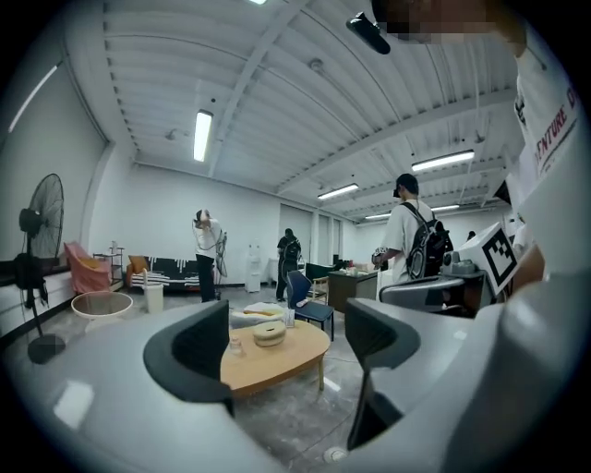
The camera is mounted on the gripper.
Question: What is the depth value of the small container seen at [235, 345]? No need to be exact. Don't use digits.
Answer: Sixty-one centimetres

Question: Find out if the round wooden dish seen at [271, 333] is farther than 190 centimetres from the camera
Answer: No

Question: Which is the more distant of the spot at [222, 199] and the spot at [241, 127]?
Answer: The spot at [222, 199]

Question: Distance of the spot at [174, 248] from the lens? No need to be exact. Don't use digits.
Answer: Two hundred sixty centimetres

